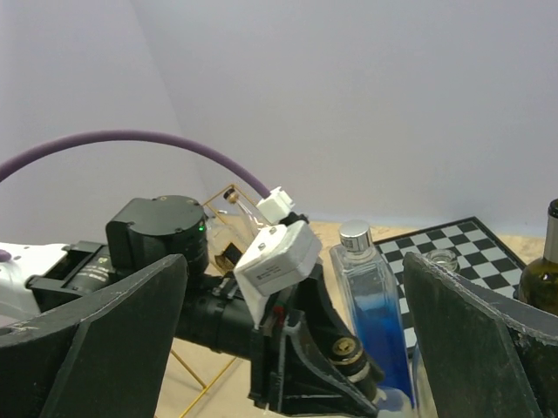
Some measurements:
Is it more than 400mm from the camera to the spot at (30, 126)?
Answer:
yes
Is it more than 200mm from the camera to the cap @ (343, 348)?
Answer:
yes
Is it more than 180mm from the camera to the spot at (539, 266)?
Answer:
yes
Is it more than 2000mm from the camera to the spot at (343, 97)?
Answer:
no
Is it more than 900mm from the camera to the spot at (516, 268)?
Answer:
no
